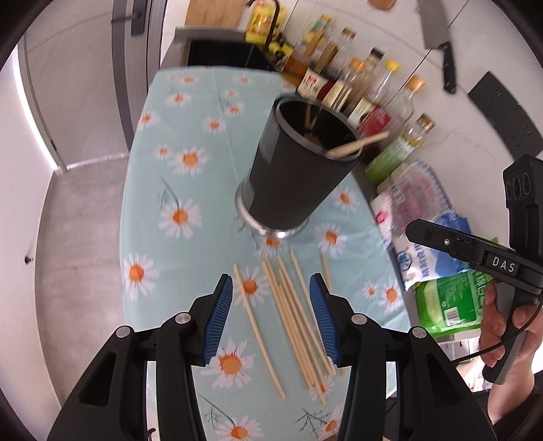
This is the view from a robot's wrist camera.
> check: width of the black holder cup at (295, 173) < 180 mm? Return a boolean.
True
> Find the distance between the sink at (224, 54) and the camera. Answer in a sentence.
I'd estimate 721 mm.
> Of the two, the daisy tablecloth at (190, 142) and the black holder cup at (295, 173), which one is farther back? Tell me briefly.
The daisy tablecloth, I'd say.
